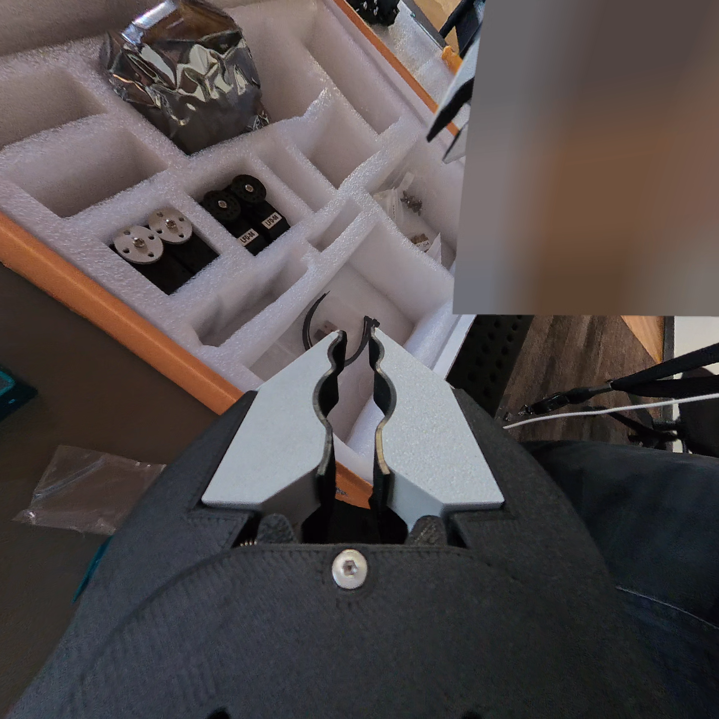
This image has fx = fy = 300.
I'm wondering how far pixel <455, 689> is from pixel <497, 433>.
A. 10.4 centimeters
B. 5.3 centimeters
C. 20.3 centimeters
B
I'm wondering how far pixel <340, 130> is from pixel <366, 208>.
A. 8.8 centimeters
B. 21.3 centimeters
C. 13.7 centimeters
A
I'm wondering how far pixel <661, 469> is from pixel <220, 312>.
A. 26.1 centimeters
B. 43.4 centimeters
B
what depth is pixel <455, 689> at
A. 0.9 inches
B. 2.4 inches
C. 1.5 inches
C
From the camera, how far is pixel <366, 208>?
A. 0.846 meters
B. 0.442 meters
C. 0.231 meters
C
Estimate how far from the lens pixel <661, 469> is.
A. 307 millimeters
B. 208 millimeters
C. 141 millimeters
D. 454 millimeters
A
